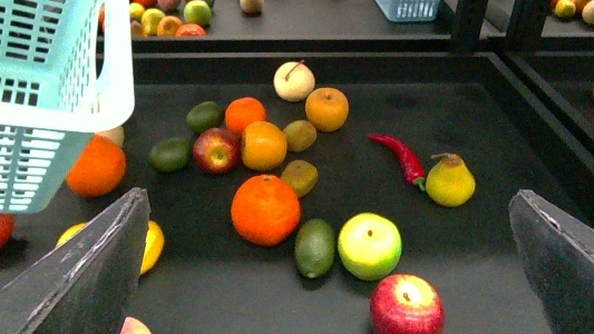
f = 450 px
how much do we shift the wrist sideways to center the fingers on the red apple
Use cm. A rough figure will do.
12 cm right

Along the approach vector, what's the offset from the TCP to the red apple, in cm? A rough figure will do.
~22 cm

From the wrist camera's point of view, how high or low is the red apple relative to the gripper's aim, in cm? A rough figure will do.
36 cm down

